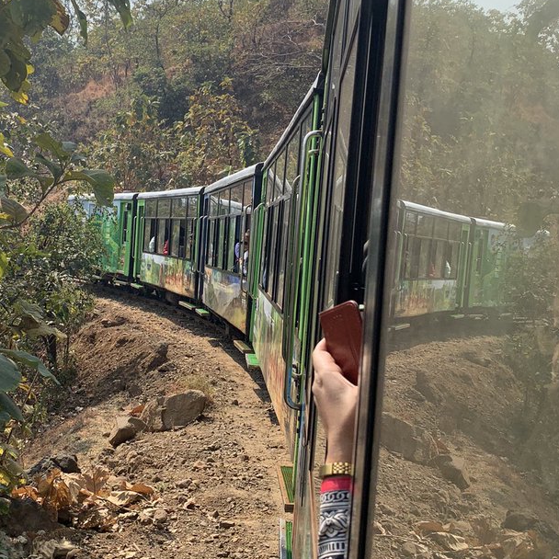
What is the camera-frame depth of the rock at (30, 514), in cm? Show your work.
Opposite edges: (4, 520), (57, 520)
Physical size across the line of sight ≈ 29.8 cm
Apparent size = 57 - 4 = 53 px
Focal length ≈ 880 px
Depth = focal length * physical size / apparent size = 880 * 29.8 / 53 = 494.8 cm
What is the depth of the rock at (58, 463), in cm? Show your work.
Opposite edges: (27, 471), (79, 467)
Physical size across the line of sight ≈ 38.1 cm
Apparent size = sqrt((79 - 27)^2 + (471 - 467)^2) = 52 px
Depth = focal length * physical size / apparent size = 880 * 38.1 / 52 = 644.8 cm
